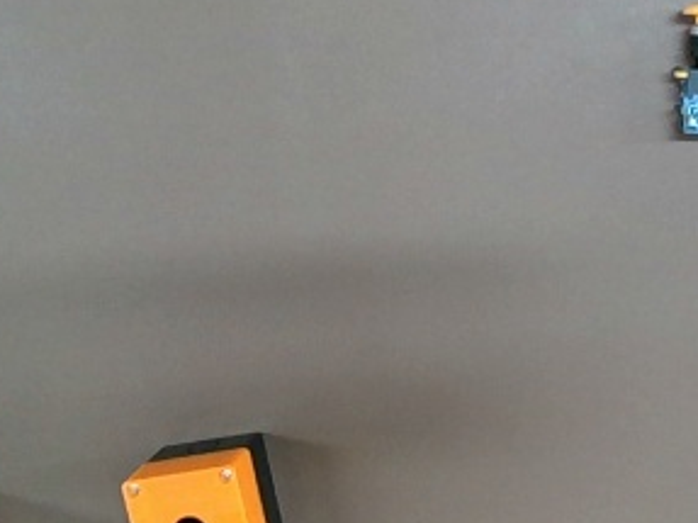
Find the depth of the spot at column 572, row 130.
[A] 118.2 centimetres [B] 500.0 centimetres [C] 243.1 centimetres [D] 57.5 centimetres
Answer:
D
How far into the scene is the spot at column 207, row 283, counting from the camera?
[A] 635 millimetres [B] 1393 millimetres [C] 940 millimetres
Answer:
A
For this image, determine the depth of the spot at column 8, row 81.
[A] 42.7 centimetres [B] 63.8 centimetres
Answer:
B
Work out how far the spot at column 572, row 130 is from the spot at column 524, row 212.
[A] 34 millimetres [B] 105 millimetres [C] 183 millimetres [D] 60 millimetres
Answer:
D
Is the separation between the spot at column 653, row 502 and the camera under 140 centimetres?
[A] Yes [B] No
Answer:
A
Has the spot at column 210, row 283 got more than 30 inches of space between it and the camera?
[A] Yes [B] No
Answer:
B
